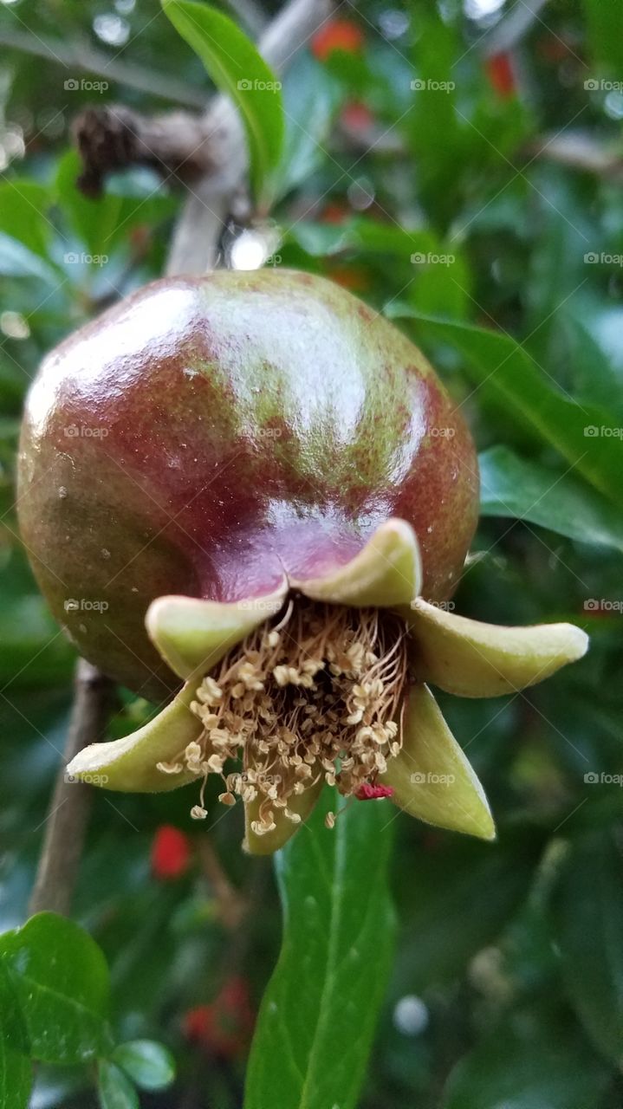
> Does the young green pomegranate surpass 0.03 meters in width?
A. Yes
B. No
A. Yes
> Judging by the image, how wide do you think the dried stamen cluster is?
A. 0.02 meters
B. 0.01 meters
A. 0.02 meters
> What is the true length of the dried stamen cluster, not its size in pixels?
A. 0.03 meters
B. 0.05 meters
A. 0.03 meters
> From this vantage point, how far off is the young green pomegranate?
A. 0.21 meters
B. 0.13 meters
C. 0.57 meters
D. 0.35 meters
B. 0.13 meters
